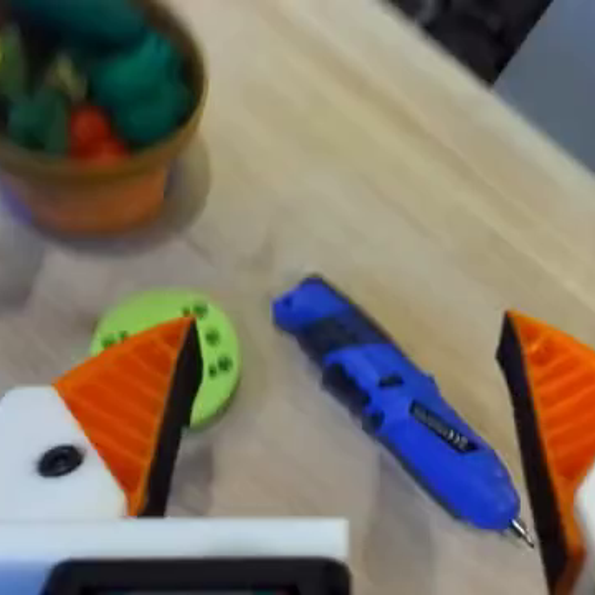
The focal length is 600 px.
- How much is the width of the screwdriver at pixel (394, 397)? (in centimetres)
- about 5.4 cm
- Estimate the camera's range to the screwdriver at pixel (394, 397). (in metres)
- about 0.384 m
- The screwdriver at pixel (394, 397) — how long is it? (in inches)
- about 8.7 in
